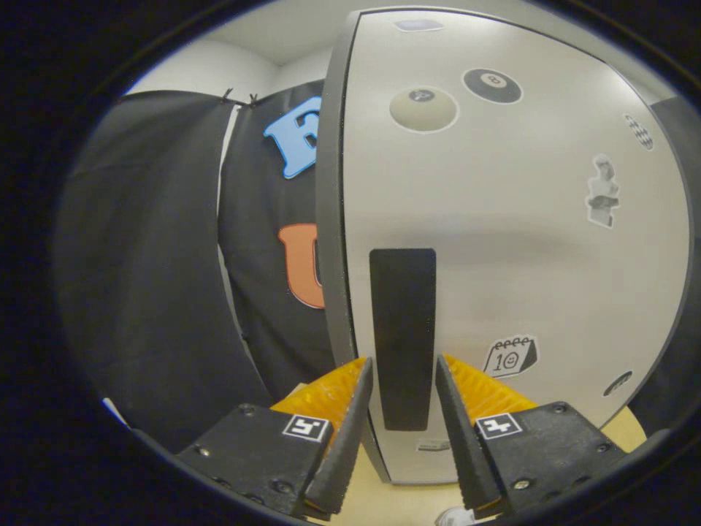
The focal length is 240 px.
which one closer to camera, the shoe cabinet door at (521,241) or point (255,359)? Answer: Should be the shoe cabinet door at (521,241).
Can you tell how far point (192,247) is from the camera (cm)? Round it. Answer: Its depth is about 76cm.
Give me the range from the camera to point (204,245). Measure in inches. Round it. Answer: Approximately 32in.
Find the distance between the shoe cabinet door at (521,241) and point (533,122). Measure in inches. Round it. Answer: roughly 4in
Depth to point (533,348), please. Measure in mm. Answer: The depth is 122mm.
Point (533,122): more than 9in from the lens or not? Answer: no
